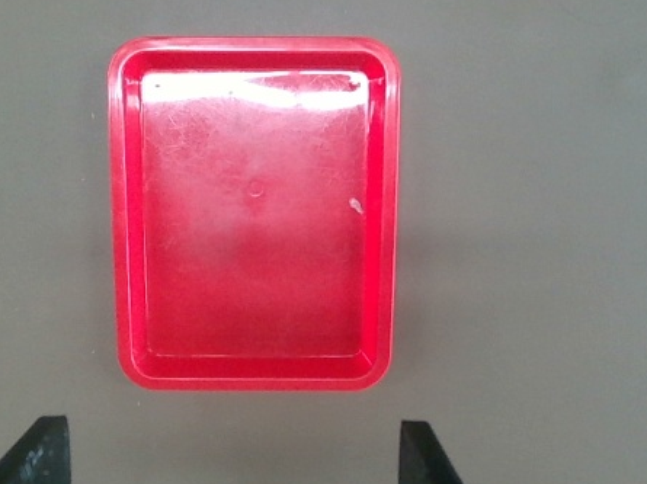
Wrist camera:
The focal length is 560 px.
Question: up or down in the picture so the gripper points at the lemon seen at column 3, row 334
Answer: not in the image

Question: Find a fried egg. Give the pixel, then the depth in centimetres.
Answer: not visible

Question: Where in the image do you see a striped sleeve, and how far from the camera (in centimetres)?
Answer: no striped sleeve in view

